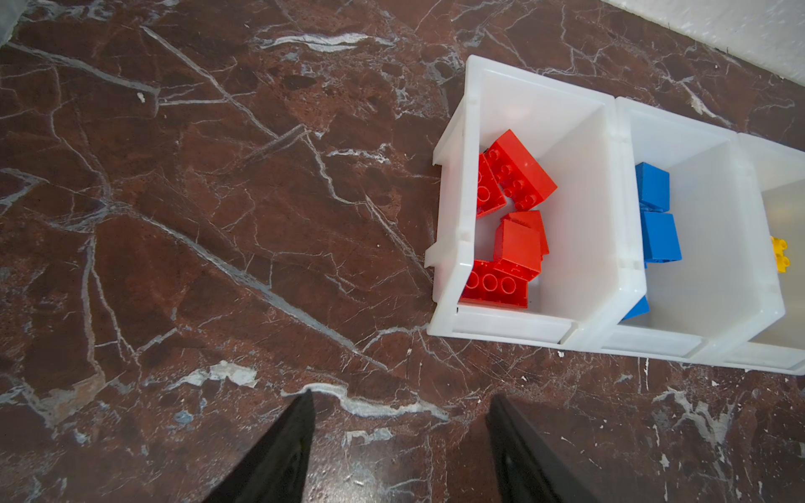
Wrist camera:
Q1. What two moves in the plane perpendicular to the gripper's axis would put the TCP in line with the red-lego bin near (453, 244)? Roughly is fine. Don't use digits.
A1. three centimetres right / one centimetre up

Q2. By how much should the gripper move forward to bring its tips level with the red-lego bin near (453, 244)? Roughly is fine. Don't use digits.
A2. nine centimetres

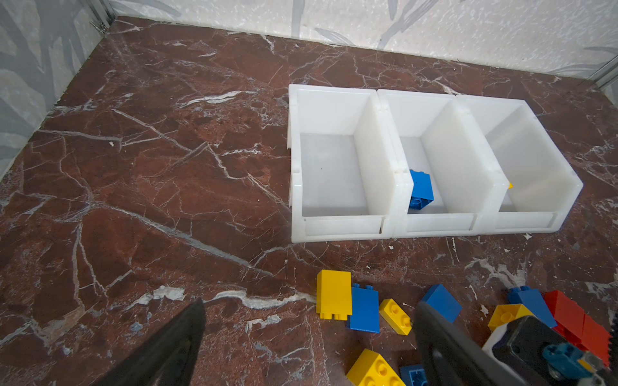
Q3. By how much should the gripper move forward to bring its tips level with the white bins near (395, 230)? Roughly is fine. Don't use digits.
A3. fourteen centimetres

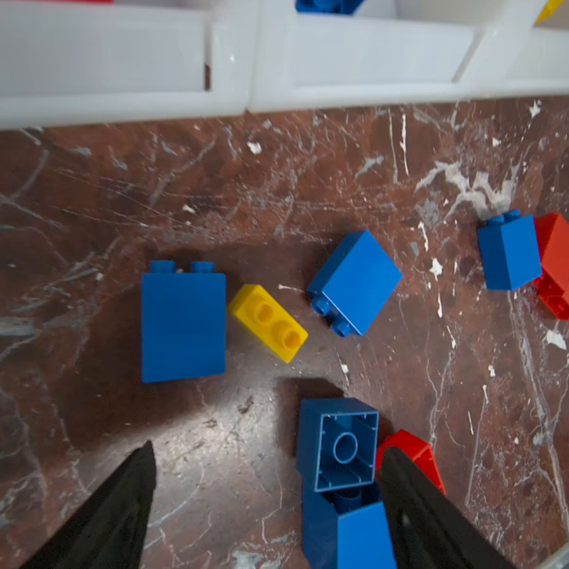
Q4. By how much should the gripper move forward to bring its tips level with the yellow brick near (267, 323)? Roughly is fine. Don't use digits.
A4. four centimetres

